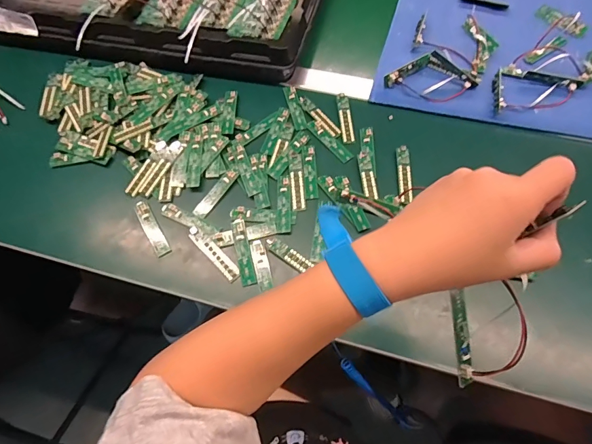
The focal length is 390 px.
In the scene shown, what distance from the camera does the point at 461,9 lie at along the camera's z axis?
0.64 metres

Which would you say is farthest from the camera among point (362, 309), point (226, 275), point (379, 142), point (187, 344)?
point (379, 142)

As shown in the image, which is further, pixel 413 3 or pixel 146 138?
pixel 413 3

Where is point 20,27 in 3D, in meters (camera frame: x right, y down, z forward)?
(-0.439, -0.310, 0.643)

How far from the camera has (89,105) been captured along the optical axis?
0.59m

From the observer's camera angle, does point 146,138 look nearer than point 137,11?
Yes

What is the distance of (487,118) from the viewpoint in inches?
20.90

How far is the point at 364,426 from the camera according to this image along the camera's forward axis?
0.61 m

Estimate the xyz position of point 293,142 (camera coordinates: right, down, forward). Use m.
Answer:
(-0.003, -0.111, 0.542)

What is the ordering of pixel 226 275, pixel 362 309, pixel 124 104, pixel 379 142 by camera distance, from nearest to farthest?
1. pixel 362 309
2. pixel 226 275
3. pixel 379 142
4. pixel 124 104

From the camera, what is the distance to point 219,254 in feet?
1.58

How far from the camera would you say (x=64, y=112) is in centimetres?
59.7

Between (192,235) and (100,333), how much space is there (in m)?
0.79

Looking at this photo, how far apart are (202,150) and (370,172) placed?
231mm

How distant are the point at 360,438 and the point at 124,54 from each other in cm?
71.0

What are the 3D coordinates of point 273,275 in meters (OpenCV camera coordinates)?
(-0.026, 0.063, 0.462)

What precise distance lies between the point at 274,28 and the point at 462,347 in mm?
510

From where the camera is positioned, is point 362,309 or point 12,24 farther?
point 12,24

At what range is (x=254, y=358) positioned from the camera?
10.03 inches

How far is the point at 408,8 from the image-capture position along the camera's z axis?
64.3 cm

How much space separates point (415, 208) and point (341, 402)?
1.613 feet

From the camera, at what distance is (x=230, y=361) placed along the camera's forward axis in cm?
25.6

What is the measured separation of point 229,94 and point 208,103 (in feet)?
0.12
